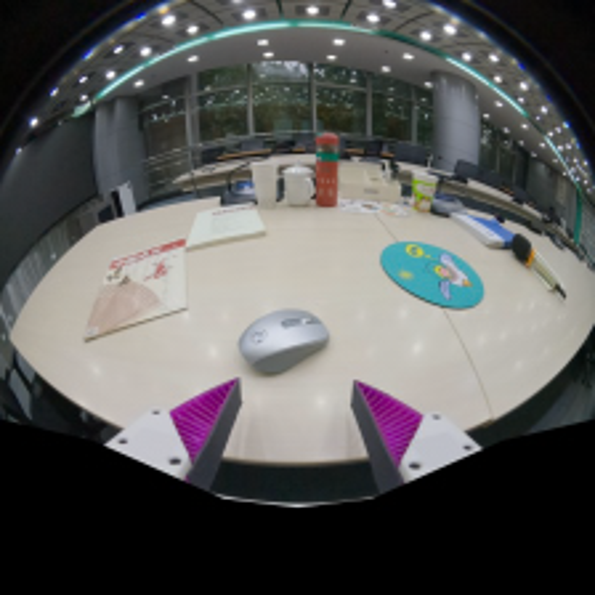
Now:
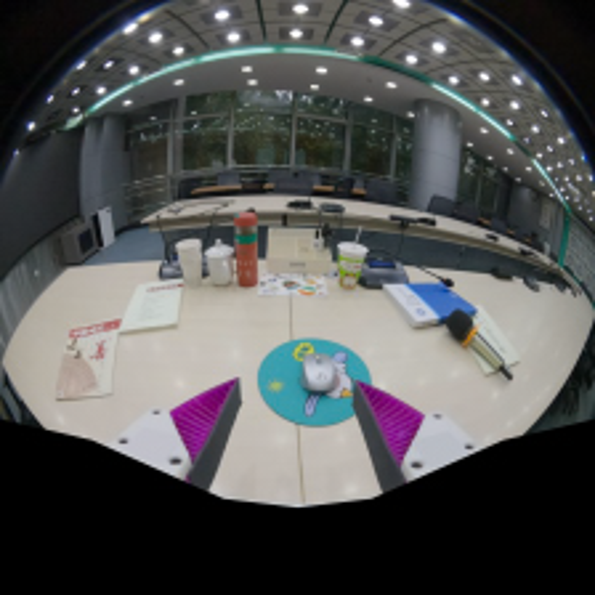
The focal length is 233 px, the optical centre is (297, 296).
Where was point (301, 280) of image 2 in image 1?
[377, 204]
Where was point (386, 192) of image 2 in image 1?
[412, 156]
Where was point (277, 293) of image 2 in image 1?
[361, 211]
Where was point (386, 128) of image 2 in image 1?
[404, 97]
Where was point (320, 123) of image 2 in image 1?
[336, 93]
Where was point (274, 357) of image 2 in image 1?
[390, 253]
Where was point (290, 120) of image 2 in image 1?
[309, 89]
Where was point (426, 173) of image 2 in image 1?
[449, 139]
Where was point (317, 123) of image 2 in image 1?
[334, 93]
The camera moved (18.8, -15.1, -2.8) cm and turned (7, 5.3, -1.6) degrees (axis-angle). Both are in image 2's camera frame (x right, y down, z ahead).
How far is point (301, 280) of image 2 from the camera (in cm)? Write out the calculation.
In image 1: (377, 204)
Lens distortion: too large to triangulate
Estimated depth ≈ 76.3 cm
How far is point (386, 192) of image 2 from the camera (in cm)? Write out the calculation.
In image 1: (412, 156)
Lens distortion: too large to triangulate
Estimated depth ≈ 323.4 cm
